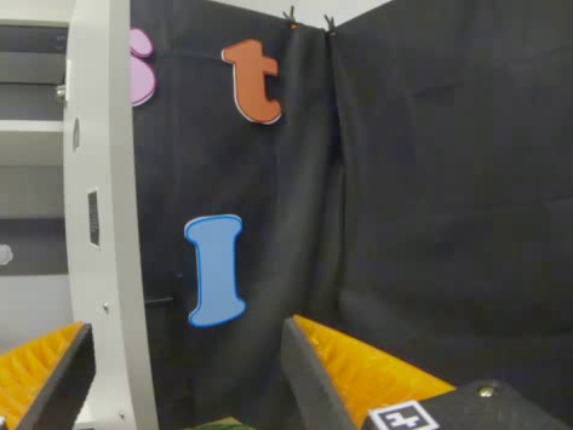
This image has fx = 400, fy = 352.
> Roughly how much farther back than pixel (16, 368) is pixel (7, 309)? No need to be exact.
49 centimetres.
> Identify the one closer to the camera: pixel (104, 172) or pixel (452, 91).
Pixel (104, 172).
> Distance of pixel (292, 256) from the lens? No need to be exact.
100 centimetres.
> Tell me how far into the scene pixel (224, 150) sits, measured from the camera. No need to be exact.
92 centimetres.
